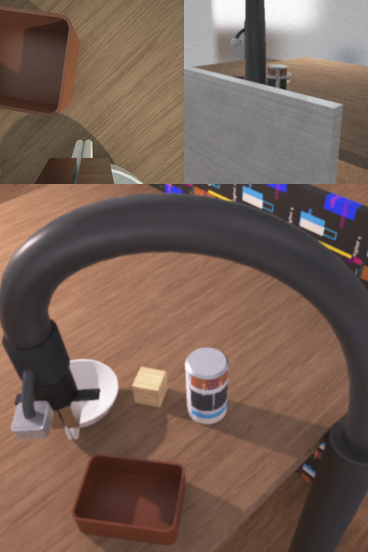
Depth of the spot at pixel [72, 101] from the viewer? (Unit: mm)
168 mm.
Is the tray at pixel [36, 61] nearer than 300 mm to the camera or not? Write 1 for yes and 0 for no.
1
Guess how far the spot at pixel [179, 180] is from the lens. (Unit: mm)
167 mm.
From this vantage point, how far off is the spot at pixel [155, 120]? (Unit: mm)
164 mm.
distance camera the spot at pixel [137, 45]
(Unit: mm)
159 mm.
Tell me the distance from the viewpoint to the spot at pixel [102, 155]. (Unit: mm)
171 mm.
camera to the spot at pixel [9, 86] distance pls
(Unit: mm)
169 mm.
